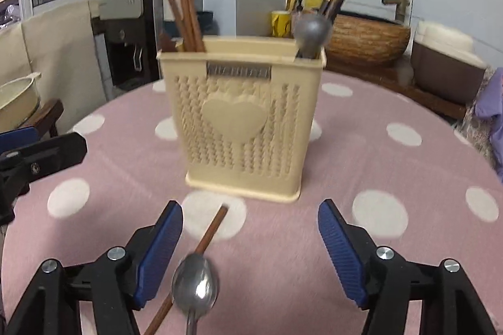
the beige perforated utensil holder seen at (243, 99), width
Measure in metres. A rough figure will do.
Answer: 0.13
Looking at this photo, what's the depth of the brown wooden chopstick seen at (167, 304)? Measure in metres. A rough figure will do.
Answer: 0.16
